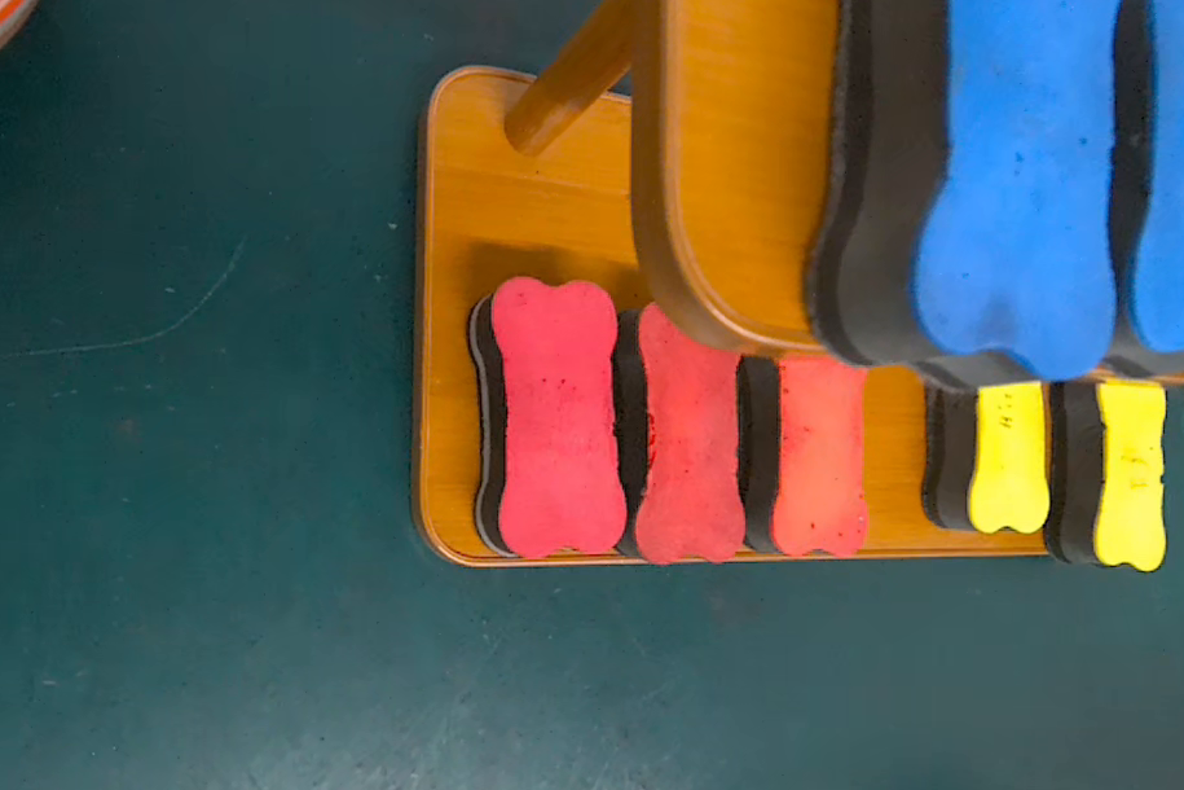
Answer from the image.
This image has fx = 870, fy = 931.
Measured side to side, is the red eraser at (546, 330) larger than 3 inches?
(A) No
(B) Yes
A

Give me the longest visible dimension of the red eraser at (546, 330).
(A) 2 inches
(B) 5 inches
(C) 1 inch
(D) 3 inches
D

What is the distance between the camera and the red eraser at (546, 330)?
(A) 5 inches
(B) 9 inches
B

